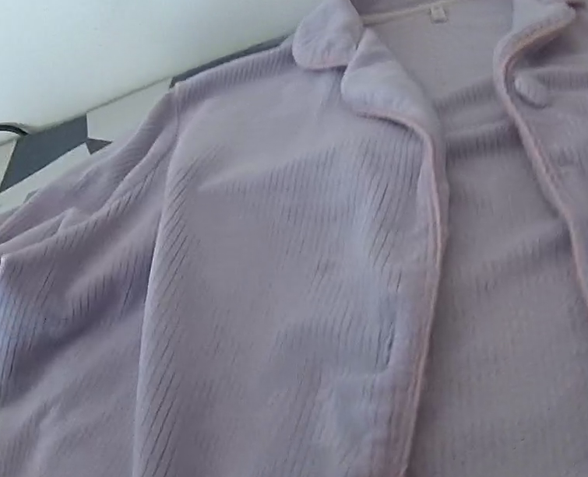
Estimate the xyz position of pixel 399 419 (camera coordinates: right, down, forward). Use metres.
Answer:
(0.035, 0.060, 0.187)

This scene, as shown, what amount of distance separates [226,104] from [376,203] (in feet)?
0.55

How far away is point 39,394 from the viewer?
0.864 feet

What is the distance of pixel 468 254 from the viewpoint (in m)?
0.23

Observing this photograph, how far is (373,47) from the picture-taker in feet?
1.19

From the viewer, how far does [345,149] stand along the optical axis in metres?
0.30

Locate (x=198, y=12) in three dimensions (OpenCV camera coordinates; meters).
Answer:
(-0.086, -0.204, 0.491)

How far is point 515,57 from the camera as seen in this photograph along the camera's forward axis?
0.32 meters

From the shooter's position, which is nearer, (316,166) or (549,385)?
(549,385)

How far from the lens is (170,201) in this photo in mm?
322

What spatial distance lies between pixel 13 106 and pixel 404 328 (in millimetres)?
486

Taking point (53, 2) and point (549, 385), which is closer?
point (549, 385)

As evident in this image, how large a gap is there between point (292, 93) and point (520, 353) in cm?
23.4

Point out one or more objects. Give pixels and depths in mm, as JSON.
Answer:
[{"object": "lilac ribbed pyjama shirt", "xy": [279, 314], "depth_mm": 237}]

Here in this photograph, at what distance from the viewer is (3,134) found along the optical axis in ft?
1.80

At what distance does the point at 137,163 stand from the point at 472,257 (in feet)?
0.81

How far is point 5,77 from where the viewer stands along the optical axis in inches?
20.13

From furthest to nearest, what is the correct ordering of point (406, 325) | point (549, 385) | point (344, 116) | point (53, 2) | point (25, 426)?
1. point (53, 2)
2. point (344, 116)
3. point (25, 426)
4. point (406, 325)
5. point (549, 385)
